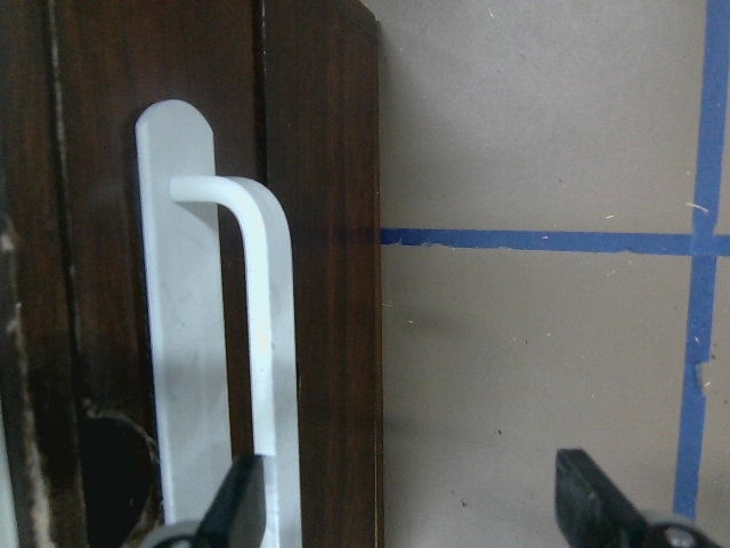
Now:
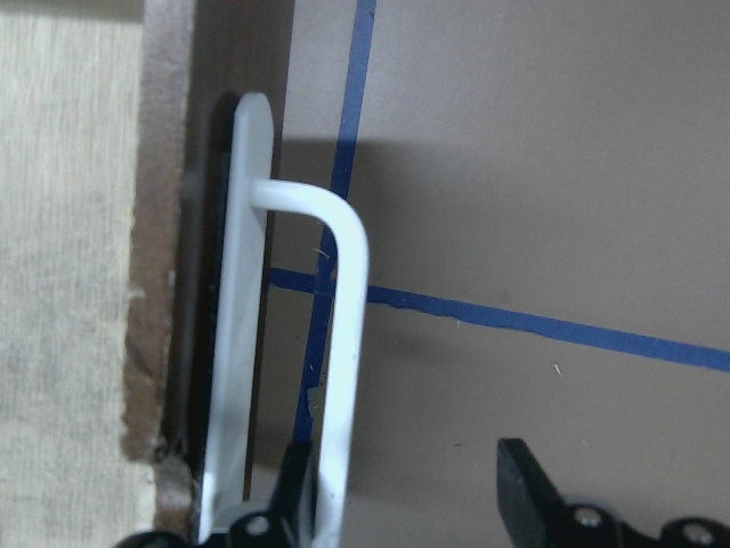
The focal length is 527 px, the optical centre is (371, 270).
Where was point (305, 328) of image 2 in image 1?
[683, 296]
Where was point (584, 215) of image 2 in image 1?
out of view
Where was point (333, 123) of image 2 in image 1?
[696, 54]
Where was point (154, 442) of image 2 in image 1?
moved
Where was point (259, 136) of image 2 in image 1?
moved
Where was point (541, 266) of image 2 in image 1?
out of view
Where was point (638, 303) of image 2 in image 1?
out of view
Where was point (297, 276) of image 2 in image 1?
[666, 239]
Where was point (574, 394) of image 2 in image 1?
out of view
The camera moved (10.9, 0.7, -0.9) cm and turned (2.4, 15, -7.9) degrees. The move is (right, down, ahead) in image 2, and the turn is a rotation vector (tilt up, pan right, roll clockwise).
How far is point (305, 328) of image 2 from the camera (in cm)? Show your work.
Same point in image 1: (683, 296)
Lens distortion: small
Without the rotation = (683, 296) rotated by (-2.4, -15, 7.9) degrees = (513, 344)
Disparity in x = 513 − 305 = 208 px
Pixels from centre = 513 − 371 = 142 px
Depth = (focal length × move right − pixels from centre × move ahead) / disparity = (527 × 10.9 − 142 × (-0.9)) / 208 = (5744.3 − (-127.8)) / 208 = 5872.1 / 208 = 28.2 cm
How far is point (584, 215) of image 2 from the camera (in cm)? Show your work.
Same point in image 1: out of view, so can't triangulate
Depth ≈ 25.4 cm
